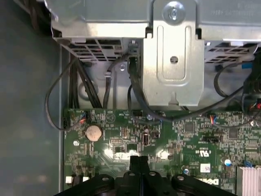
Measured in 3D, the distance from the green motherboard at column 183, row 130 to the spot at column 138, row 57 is 12 cm.
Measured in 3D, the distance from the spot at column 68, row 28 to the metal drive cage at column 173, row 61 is 9 cm.
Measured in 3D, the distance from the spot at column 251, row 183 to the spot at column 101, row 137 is 20 cm.
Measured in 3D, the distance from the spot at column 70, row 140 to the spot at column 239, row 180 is 22 cm.
